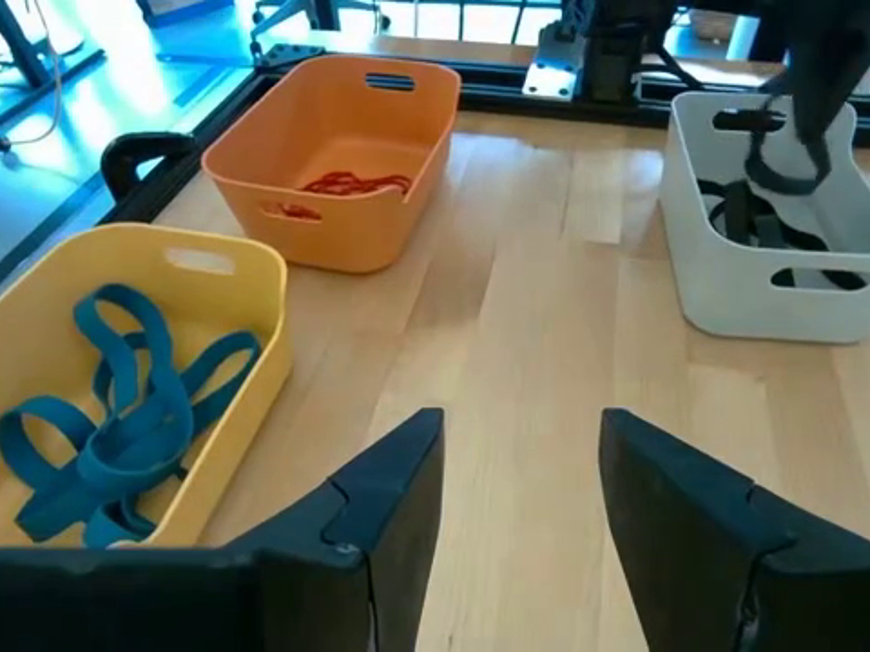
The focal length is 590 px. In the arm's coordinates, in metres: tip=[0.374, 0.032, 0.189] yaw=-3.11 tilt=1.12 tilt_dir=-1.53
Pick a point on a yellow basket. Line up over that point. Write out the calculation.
Yellow basket: pixel (211, 278)
Going straight down, the gripper lands: below the image
Error right in the image ≈ -0.174 m
Error up in the image ≈ 0.214 m
Image right, in the arm's axes = (cos(yaw), sin(yaw)) = (cos(-3.11), sin(-3.11)) = (-1.000, -0.032)
Image up, in the arm's axes = (-sin(yaw), cos(yaw)) = (0.032, -1.000)
Move = error right × image right + error up × image up = -0.174 × (-1.000, -0.032) + 0.214 × (0.032, -1.000) = (0.181, -0.208) m
Target = tip + move = (0.374, 0.032) + (0.181, -0.208) = (0.555, -0.176) m
Length of the move = √(0.181² + (-0.208)²) = 0.276 m
Lined up before moving (within 0.02 m)? 0.276 ≥ 0.02, so no
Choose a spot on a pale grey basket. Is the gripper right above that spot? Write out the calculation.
Pale grey basket: pixel (734, 305)
Going straight down, the gripper lands: below the image
Error right in the image ≈ 0.154 m
Error up in the image ≈ 0.207 m
Image right, in the arm's axes = (cos(yaw), sin(yaw)) = (cos(-3.11), sin(-3.11)) = (-1.000, -0.032)
Image up, in the arm's axes = (-sin(yaw), cos(yaw)) = (0.032, -1.000)
Move = error right × image right + error up × image up = 0.154 × (-1.000, -0.032) + 0.207 × (0.032, -1.000) = (-0.147, -0.212) m
Target = tip + move = (0.374, 0.032) + (-0.147, -0.212) = (0.227, -0.180) m
Length of the move = √((-0.147)² + (-0.212)²) = 0.258 m
Lined up (within 0.02 m)? 0.258 ≥ 0.02, so no
